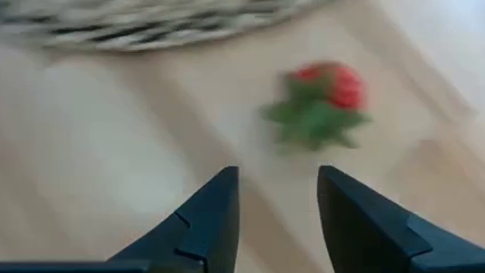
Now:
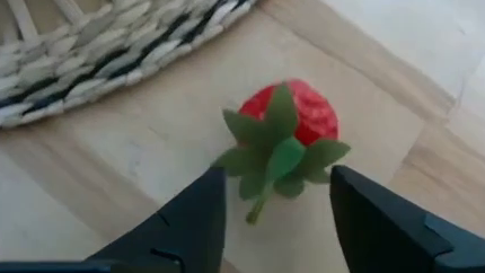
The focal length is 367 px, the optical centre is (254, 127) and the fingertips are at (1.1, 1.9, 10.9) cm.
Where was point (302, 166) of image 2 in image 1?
[331, 124]
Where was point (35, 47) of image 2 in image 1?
out of view
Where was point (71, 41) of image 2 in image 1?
out of view
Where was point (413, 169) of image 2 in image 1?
[419, 156]
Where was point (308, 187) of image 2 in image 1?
[331, 147]
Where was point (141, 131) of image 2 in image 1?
[216, 75]
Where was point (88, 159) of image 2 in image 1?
[173, 87]
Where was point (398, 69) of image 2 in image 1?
[430, 76]
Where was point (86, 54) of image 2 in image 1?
[189, 9]
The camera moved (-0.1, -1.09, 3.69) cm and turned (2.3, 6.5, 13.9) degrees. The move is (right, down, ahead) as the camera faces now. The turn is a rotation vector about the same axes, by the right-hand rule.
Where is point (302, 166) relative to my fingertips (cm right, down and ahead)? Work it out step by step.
Match in image 1: (331, 124)
Lens distortion: small
With the camera's turn undone = (331, 124) rotated by (-2.3, -6.5, -13.9) degrees = (288, 125)
Disparity in y = 125 - 166 = -41 px
Pixels from centre = 125 - 127 = -2 px
Depth = (focal length * move down - pixels from centre * move ahead) / disparity = (367 * (-1.09) - (-2) * 3.69) / (-41) = (-400.03 - (-7.38)) / (-41) = -392.65 / (-41) = 9.6 cm
Right of the camera = (x - centre x) * depth / focal length = (302 - 254) * 9.6 / 367 = 1.3 cm
Down from the camera = (y - centre y) * depth / focal length = (166 - 127) * 9.6 / 367 = 1.0 cm
Offset = (right, down, depth) - fingertips = (1.3, 1.0, 9.6) - (1.1, 1.9, 10.9) = (0.2, -0.9, -1.3) cm
Would the fingertips close on that exact spot? maybe
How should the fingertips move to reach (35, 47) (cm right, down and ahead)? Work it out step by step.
Match in image 1: out of view, so can't triangulate
Estimated depth: about 11.8 cm
Right of the camera = (x - centre x) * depth / focal length = (35 - 254) * 11.8 / 367 = -7.0 cm
Down from the camera = (y - centre y) * depth / focal length = (47 - 127) * 11.8 / 367 = -2.6 cm
Offset = (right, down, depth) - fingertips = (-7.0, -2.6, 11.8) - (1.1, 1.9, 10.9) = (-8.1, -4.5, 0.9) cm
Would the fingertips close on that exact spot? no
